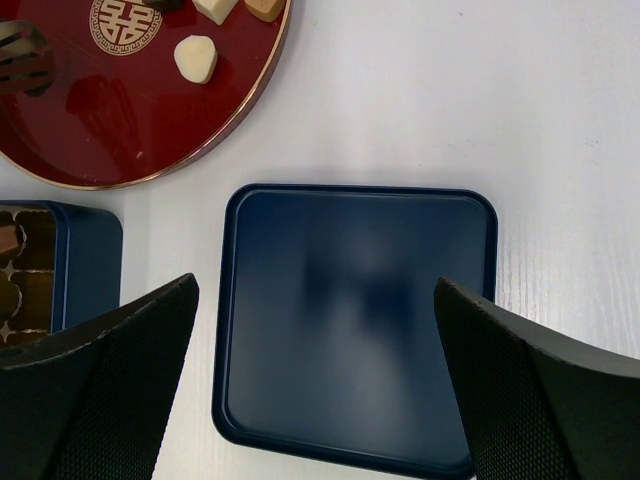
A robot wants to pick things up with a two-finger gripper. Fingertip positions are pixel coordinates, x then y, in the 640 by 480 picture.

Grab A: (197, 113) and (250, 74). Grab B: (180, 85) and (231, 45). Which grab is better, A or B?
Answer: B

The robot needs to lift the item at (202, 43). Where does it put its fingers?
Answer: [[182, 92], [229, 38]]

